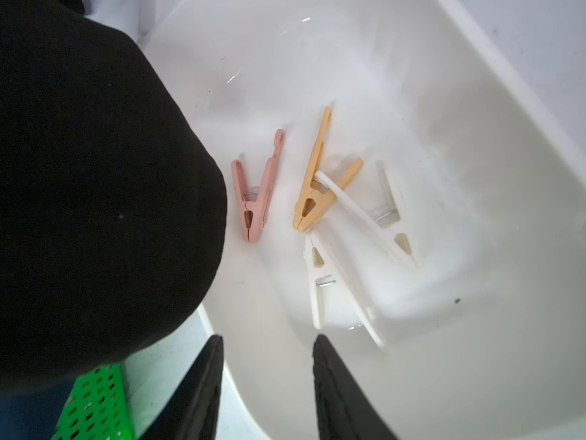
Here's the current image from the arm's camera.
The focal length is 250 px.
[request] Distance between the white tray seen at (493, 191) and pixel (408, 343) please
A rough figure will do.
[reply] It comes to 87 mm.
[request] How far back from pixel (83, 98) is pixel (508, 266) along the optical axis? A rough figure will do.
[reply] By about 66 mm.
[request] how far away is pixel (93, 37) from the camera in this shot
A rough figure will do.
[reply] About 83 mm.
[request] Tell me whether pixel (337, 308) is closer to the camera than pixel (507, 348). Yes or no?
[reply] No
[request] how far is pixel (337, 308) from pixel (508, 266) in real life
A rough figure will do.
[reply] About 92 mm apart.
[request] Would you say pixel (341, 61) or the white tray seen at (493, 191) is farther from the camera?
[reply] Pixel (341, 61) lies farther out.
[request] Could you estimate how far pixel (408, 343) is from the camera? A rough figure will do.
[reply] That's 148 mm.
